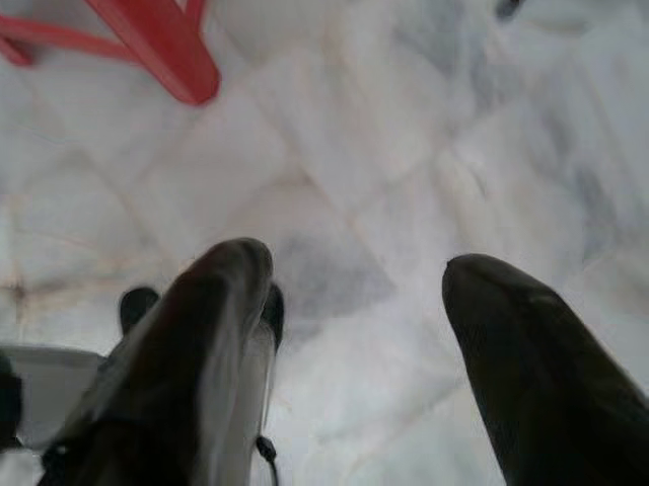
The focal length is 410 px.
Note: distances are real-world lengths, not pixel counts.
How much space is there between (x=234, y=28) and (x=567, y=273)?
2.133ft

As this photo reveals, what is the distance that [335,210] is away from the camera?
63.6cm

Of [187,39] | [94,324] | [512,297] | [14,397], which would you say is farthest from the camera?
[94,324]

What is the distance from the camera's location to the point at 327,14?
638 millimetres

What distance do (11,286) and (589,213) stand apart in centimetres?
91.1

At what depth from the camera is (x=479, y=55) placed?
0.64m

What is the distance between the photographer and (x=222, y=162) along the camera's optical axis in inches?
24.88

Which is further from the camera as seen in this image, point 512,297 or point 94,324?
point 94,324

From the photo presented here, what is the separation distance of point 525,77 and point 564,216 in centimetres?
22.9

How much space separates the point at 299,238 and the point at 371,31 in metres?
0.34

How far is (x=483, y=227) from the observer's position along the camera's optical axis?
64.2 cm

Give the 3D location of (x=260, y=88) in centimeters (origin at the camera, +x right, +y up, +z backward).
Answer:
(-9.7, 23.3, -63.4)

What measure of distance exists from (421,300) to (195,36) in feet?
1.61

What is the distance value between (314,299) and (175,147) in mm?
318

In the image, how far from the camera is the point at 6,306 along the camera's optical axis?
2.055ft

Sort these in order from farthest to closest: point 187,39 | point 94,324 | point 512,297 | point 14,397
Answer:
1. point 94,324
2. point 187,39
3. point 14,397
4. point 512,297

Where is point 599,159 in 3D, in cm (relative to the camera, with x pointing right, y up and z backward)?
(44.2, 12.6, -64.6)

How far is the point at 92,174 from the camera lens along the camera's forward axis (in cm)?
62.8

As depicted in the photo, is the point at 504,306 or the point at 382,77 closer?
the point at 504,306

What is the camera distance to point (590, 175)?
64.5 centimetres

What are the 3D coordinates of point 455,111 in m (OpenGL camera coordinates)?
(0.210, 0.200, -0.642)

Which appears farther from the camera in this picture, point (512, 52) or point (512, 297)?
point (512, 52)

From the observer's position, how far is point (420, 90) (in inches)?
25.21
